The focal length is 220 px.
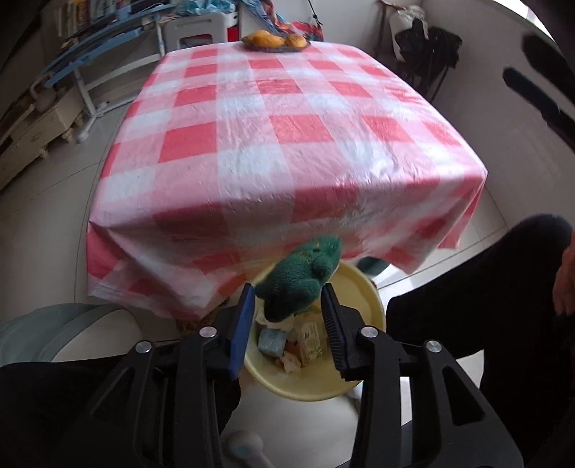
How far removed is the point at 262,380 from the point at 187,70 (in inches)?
20.00

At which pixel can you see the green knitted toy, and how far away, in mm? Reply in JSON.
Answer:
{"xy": [300, 279], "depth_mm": 129}

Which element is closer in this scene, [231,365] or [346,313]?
[231,365]

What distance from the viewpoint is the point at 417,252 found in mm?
393

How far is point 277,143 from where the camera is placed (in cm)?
19.5

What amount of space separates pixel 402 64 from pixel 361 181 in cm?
135.8

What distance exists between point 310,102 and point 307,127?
61mm

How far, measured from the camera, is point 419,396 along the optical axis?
1.99 inches

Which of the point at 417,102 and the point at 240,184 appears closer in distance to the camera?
the point at 240,184

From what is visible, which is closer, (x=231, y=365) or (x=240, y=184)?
(x=231, y=365)

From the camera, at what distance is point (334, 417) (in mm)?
404

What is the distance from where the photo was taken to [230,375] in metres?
0.07

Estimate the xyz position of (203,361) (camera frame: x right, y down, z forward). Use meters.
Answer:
(-0.028, 0.044, 0.064)

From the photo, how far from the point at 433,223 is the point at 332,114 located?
0.825 feet

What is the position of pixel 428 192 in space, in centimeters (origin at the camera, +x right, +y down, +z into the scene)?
(16.6, -4.9, 21.5)

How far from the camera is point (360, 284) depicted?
1.095ft

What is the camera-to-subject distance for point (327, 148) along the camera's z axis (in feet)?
0.65

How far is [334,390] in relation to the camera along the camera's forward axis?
248 millimetres
